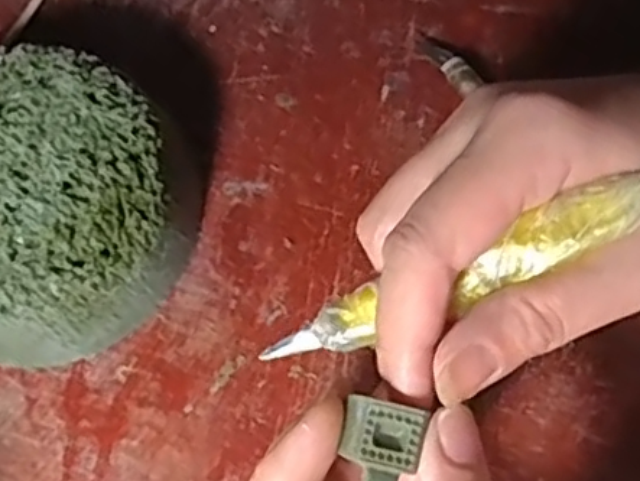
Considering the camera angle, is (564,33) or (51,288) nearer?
(51,288)

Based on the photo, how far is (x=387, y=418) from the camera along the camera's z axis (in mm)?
196

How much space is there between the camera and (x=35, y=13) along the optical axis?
1.135ft

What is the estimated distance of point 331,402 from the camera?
7.98 inches

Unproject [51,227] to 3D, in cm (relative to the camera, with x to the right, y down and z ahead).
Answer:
(-8.6, -0.5, 26.4)

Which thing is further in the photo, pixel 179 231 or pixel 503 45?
pixel 503 45

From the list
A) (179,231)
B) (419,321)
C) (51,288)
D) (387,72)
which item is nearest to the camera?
(419,321)

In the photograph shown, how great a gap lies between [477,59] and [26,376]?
210mm

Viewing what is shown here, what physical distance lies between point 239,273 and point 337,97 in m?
0.082

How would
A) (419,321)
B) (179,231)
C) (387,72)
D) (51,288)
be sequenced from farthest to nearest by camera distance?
1. (387,72)
2. (179,231)
3. (51,288)
4. (419,321)

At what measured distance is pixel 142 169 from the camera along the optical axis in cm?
27.2

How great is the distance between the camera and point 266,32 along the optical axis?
0.334m

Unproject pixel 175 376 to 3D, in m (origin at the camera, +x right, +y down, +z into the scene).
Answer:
(-0.050, 0.047, 0.289)

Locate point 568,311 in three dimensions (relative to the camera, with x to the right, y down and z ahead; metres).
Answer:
(0.062, 0.017, 0.198)

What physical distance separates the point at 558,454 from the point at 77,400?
16.5 cm

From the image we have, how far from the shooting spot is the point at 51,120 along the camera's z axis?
27.7 cm

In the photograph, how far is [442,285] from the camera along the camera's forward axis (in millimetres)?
195

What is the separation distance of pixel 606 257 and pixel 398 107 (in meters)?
0.140

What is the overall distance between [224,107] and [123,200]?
0.239ft

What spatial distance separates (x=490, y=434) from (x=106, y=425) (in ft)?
0.430

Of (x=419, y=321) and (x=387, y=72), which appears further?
(x=387, y=72)

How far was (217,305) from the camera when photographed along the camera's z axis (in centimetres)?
29.7

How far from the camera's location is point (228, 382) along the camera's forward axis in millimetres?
287
